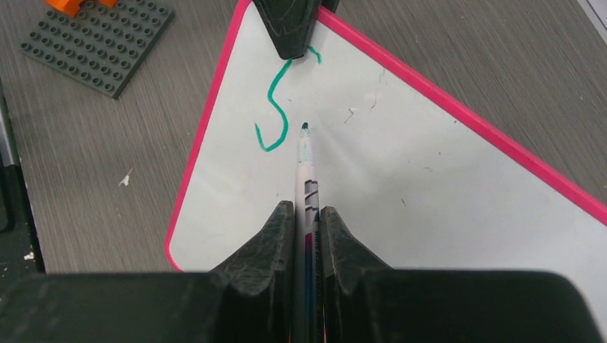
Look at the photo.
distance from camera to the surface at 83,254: 0.368m
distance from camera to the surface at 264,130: 0.216m
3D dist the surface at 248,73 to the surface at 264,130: 0.035m
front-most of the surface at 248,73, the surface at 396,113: The surface at 396,113
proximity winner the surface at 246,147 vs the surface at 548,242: The surface at 548,242
